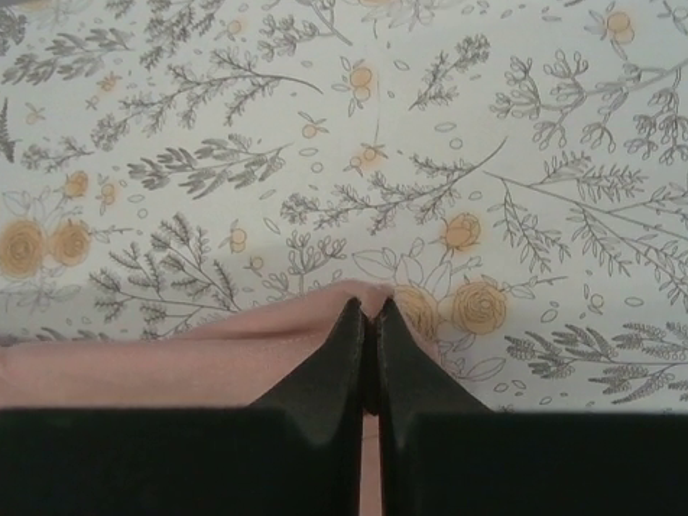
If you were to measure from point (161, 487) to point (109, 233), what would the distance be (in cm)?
35.9

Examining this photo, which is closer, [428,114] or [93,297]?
[428,114]

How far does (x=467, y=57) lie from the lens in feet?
0.99

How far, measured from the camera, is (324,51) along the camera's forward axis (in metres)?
0.33

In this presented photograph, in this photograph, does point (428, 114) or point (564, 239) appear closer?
point (564, 239)

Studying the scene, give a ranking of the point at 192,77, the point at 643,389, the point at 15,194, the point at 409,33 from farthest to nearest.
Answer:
1. the point at 15,194
2. the point at 192,77
3. the point at 409,33
4. the point at 643,389

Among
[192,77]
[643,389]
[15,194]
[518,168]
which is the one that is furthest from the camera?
[15,194]

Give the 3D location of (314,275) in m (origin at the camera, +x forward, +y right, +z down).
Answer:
(0.314, -0.016, 0.009)

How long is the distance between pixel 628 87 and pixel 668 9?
4.5 cm

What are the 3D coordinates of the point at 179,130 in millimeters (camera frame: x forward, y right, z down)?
(356, -102, -79)

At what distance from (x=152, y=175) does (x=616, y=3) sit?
28.2 centimetres

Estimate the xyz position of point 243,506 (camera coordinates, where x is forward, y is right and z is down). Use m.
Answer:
(0.032, -0.005, 0.014)

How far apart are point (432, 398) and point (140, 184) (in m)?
0.32

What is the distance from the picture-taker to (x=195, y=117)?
35.3 cm

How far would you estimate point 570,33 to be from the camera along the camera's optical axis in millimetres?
284

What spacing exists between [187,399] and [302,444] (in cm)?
29.7

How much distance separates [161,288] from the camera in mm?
345

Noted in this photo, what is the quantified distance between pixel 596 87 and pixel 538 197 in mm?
63

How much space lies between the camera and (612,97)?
27.4cm

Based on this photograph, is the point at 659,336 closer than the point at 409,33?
Yes

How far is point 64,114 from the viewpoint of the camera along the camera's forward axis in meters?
0.39

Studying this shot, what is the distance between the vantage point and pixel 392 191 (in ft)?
1.00

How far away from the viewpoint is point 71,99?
38.8 cm
